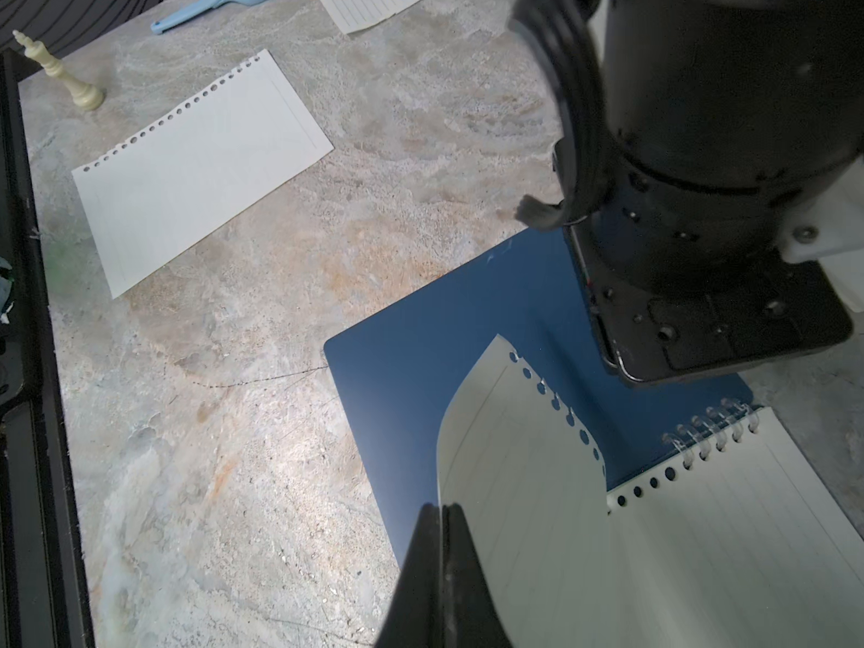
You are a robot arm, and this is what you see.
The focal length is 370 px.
> Operator here: in the gripper camera, should I jog up or down to aim at the cream spiral notebook near column 716, row 553?
Down
> Would you say the cream spiral notebook near column 716, row 553 is left or right of the gripper?
Right
> What is the current distance between the fingertips and the mid-table blue notebook near column 403, row 359?
5.8 inches
> Would moving the gripper 4 inches in its pointing direction leave it still before the cream spiral notebook near column 716, row 553? Reply YES or NO.
NO
